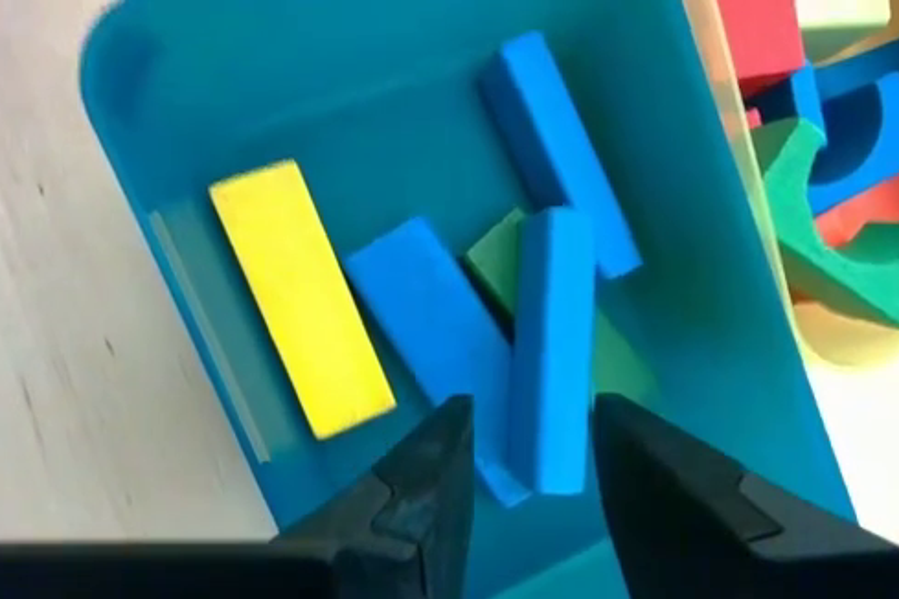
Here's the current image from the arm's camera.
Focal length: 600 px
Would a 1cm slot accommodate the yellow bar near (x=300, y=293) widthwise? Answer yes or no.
No.
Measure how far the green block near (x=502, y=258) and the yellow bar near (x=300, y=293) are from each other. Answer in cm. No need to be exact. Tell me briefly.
I get 6cm.
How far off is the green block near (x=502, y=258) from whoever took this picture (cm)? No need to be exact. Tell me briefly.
Somewhere near 18cm.
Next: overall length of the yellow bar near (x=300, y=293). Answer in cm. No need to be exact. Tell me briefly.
I'd guess 7cm.
